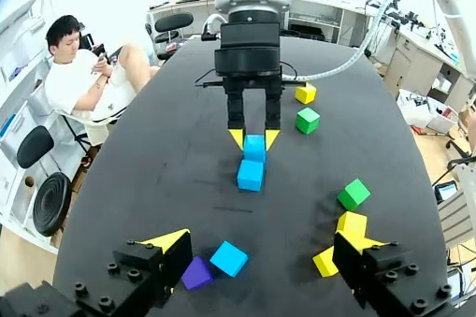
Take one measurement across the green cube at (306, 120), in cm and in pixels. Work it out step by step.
Physical span ≈ 4.2 cm
Edge pixels: (298, 129), (315, 112)
Span in the image = √((315 - 298)² + (129 - 112)²) = 24 px
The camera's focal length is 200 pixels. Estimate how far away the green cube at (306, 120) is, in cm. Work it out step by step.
Depth = focal length × physical span / span in the image = 200 × 4.2 / 24 = 35.0 cm
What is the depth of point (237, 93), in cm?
23.4
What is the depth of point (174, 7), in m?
1.750
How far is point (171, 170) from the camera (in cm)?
29.2
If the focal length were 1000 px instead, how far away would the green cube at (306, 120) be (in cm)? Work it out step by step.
Depth = focal length × physical span / span in the image = 1000 × 4.2 / 24 = 175.0 cm
